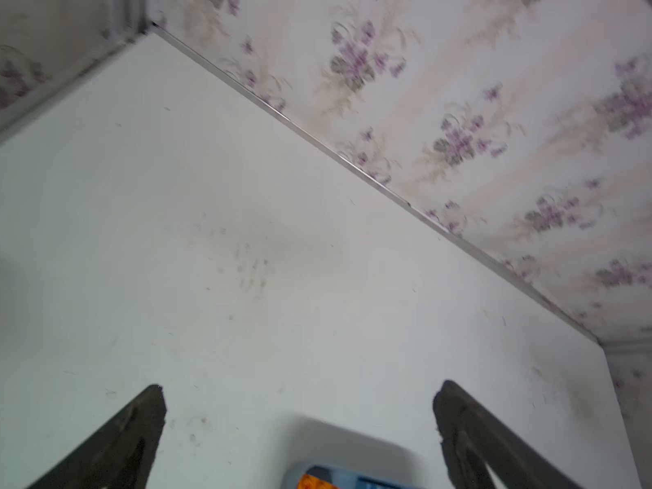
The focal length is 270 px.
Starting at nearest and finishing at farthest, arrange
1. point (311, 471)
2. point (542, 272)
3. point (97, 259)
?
point (97, 259), point (311, 471), point (542, 272)

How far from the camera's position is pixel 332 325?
1.196 ft

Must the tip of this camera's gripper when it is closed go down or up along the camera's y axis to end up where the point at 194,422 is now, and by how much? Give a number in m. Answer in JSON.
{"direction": "down", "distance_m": 0.107}

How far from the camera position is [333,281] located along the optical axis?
392mm

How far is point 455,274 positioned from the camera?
1.773ft

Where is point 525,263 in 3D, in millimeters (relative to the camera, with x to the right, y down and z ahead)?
(440, 38, 654)

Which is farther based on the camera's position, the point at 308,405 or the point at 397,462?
the point at 397,462

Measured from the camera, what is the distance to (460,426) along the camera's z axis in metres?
0.09

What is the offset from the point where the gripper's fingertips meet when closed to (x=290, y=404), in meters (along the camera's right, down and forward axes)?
(-0.032, 0.114, 0.205)

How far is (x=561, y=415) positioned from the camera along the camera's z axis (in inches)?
21.18

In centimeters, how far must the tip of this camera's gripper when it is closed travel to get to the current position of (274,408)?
23.0

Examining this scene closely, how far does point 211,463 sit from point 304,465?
95mm

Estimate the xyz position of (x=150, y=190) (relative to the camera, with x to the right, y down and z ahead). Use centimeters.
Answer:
(-20.9, -5.9, 30.7)

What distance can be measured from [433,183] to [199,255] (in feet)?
1.43

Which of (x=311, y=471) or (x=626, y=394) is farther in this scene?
(x=626, y=394)

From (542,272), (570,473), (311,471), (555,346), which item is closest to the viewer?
(311,471)

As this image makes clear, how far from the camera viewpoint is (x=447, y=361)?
445mm

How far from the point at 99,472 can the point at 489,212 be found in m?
0.64

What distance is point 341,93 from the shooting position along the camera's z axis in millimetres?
447

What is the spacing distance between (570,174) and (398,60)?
33.4 centimetres

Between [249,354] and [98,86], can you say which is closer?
[249,354]

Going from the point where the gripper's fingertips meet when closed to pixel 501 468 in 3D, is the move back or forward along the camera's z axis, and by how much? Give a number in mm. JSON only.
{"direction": "back", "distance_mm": 25}

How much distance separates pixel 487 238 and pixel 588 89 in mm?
292

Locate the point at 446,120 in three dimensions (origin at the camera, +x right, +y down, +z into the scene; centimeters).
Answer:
(18.8, -18.5, 45.2)

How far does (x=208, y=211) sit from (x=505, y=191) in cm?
51.3

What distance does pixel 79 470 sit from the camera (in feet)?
0.19

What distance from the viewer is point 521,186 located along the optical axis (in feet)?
1.69
